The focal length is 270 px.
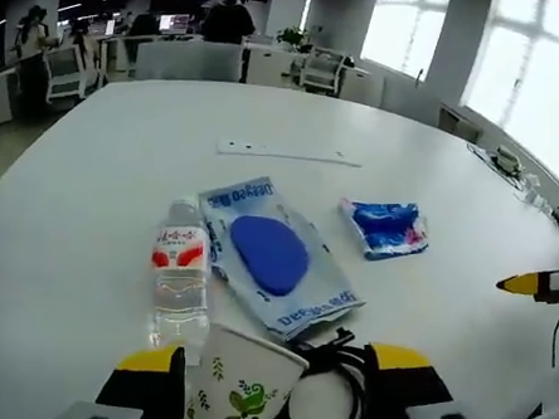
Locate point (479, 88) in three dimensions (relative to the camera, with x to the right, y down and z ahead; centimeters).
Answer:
(202.0, -128.2, 193.4)

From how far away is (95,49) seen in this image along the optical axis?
1840 millimetres

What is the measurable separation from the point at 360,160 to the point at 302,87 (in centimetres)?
292.9

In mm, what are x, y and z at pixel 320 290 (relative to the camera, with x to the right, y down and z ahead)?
(43, 83, 265)

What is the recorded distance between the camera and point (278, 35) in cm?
313.7

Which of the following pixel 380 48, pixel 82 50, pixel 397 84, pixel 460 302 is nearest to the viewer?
pixel 460 302

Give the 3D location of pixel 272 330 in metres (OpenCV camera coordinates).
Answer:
(-0.006, 0.101, 0.208)

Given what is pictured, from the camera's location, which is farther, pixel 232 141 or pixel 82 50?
pixel 82 50

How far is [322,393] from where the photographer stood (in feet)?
0.600

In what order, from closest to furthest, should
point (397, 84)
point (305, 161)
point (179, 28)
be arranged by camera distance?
point (305, 161)
point (397, 84)
point (179, 28)

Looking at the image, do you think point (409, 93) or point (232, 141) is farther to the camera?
point (409, 93)

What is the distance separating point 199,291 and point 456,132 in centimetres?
239.9

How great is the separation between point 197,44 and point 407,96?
119.1 centimetres

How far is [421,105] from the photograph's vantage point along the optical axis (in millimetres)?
1385

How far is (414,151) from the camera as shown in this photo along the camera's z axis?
0.740 m

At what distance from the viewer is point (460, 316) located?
0.273 meters

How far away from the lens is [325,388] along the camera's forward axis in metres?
0.187

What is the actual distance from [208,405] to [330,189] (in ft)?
1.228

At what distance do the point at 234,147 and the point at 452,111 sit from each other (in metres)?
2.460

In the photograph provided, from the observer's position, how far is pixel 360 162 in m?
0.554

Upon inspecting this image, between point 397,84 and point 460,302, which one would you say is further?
point 397,84

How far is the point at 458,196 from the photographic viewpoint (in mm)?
568

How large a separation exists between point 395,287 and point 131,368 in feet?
0.971
